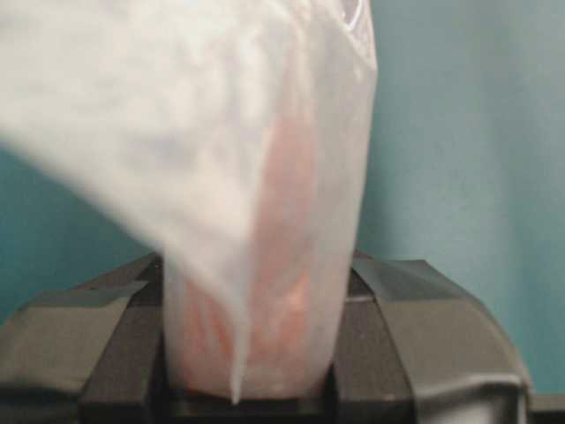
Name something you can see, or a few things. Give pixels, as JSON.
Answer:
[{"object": "bag", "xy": [265, 265]}]

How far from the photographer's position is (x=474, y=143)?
0.525 ft

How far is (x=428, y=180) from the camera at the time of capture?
0.156 metres

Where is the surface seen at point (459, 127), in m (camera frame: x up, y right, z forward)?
(0.023, 0.054, 0.162)

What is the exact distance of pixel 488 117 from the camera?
163 millimetres

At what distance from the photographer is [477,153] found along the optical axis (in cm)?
15.9

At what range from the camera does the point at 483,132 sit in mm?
161

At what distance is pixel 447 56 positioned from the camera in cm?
16.9

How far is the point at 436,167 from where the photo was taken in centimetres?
15.8

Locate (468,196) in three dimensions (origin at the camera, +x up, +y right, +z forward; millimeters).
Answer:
(3, 54, 154)

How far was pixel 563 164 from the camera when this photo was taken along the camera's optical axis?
0.156 metres
